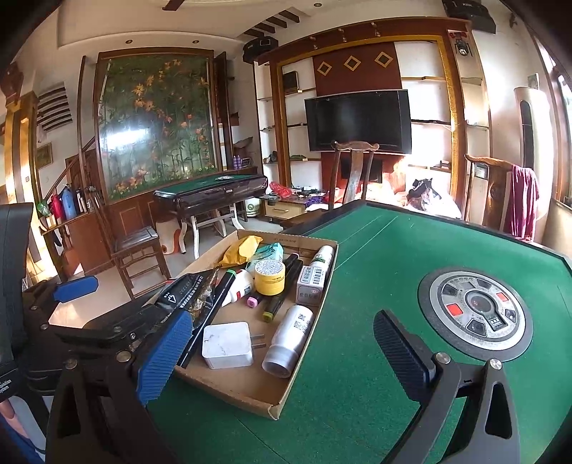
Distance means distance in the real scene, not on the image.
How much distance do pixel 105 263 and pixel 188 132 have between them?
2153 mm

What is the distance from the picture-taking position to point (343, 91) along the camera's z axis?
1970mm

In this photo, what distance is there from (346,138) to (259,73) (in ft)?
5.665

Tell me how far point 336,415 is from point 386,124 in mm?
2334

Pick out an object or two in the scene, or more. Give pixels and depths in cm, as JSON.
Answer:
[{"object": "white charger", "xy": [227, 344], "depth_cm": 19.6}, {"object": "green felt table", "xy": [375, 250], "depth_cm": 41.8}]

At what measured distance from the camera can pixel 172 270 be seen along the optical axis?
6.379ft

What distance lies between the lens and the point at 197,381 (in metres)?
0.148

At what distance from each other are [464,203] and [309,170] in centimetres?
195.5

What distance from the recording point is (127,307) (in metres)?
0.293

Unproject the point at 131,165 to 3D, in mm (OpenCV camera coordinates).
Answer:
(-1972, -1054, 2218)

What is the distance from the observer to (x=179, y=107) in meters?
2.438

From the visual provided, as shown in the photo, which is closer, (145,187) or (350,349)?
(350,349)

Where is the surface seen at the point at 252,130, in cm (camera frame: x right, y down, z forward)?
(-47.7, -182.8, 308.7)

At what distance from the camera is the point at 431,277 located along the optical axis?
0.309 metres

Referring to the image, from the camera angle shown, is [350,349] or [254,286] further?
[254,286]

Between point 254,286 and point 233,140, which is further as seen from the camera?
point 233,140

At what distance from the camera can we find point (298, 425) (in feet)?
0.458

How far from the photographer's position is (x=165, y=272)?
1.596 m
